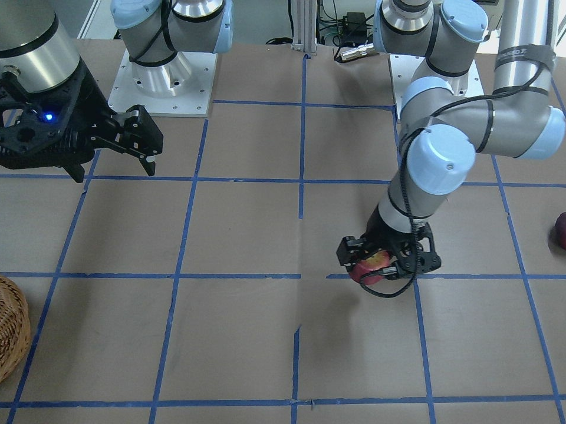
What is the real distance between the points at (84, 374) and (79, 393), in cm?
3.2
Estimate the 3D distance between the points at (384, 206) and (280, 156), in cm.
48.0
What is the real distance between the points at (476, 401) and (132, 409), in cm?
61.2
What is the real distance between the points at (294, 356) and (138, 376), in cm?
28.2
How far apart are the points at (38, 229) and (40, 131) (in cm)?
63.0
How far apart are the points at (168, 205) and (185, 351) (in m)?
0.330
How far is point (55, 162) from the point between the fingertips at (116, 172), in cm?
16.2
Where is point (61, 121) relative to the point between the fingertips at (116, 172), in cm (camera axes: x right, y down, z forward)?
3.9, -2.9, -17.0
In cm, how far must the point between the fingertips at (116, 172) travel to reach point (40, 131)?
17.8
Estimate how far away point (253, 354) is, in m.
0.772
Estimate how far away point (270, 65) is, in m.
1.163
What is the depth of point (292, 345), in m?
0.782
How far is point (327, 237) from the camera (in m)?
0.899
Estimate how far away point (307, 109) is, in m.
1.085
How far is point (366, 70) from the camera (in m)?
1.160
